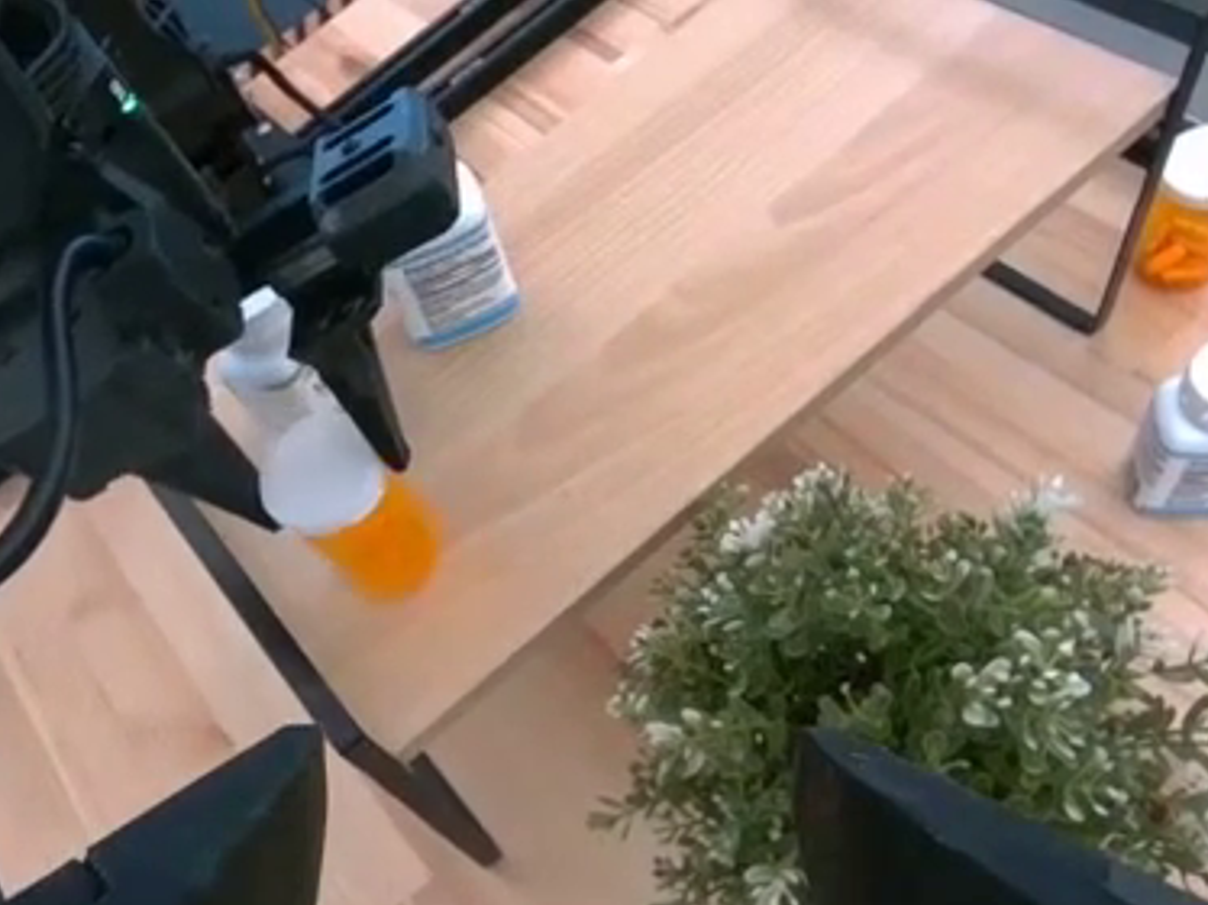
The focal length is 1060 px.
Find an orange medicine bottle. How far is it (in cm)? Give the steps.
Pixel: (376, 531)
Opposite edges: (314, 544), (390, 473)
Size in the image = sqrt((390 - 314)^2 + (544 - 473)^2) = 104 px
Real size ≈ 3.6 cm
Distance from the camera = focal length * real size / size in the image = 1060 * 3.6 / 104 = 36.7 cm
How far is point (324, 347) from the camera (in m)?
0.315
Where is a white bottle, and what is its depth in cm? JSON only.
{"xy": [457, 273], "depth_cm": 42.3}
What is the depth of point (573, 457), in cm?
41.1
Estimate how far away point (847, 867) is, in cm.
9.4
